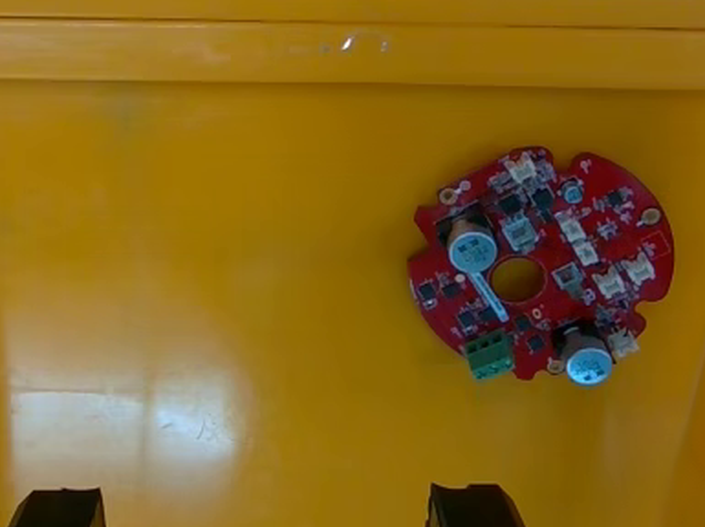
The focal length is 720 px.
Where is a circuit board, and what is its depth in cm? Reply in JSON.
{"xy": [596, 244], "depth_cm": 25.0}
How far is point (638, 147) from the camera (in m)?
0.253
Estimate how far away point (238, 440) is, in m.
0.294
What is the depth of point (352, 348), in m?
0.280
